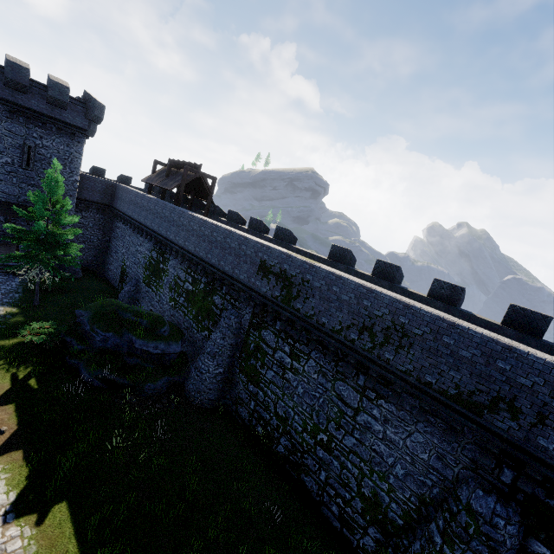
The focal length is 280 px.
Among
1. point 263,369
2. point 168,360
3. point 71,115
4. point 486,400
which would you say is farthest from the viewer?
point 71,115

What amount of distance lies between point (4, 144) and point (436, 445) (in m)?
34.5

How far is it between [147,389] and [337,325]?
11515 mm

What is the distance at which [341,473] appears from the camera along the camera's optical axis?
39.2 ft

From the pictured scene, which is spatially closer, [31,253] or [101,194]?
[31,253]

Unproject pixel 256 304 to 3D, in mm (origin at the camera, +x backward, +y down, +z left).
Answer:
(-15859, 1561, 1165)

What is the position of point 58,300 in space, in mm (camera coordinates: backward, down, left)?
(-22953, 1973, 18111)

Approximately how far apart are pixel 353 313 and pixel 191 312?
12.9 m

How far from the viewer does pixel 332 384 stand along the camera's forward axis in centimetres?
1244

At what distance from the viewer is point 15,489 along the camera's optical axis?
9797mm

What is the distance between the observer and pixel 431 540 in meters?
8.88

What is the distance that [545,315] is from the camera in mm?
10742

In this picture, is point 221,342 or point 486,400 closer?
point 486,400

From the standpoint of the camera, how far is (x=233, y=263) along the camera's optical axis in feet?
54.5

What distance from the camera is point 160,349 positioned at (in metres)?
16.9

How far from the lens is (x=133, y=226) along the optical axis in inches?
1083

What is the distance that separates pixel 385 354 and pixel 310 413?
5095 millimetres

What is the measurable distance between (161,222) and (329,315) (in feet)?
56.4

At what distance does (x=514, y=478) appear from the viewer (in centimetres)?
831

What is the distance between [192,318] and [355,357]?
1279 centimetres

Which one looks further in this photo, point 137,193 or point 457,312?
point 137,193

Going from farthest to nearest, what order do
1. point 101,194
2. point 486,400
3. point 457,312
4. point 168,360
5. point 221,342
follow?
point 101,194, point 168,360, point 221,342, point 457,312, point 486,400

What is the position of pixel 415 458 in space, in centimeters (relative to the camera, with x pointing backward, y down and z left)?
(-1009, 660, -506)
